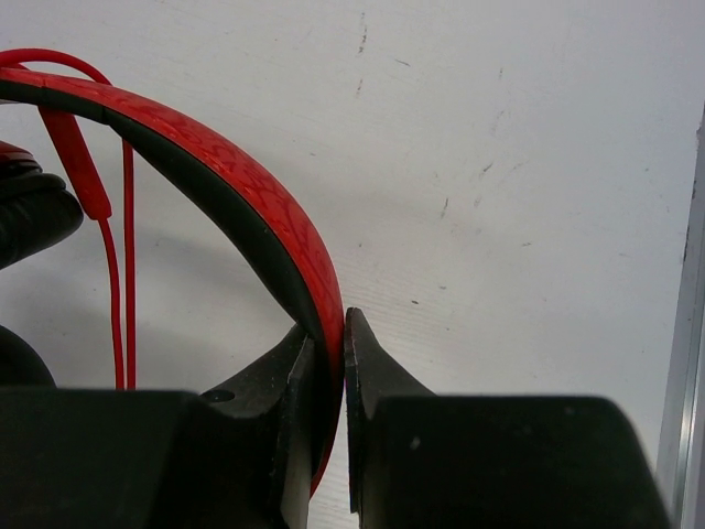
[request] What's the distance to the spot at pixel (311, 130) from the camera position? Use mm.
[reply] 292
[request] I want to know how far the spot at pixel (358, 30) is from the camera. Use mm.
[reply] 310
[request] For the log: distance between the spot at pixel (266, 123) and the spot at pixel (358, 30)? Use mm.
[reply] 100
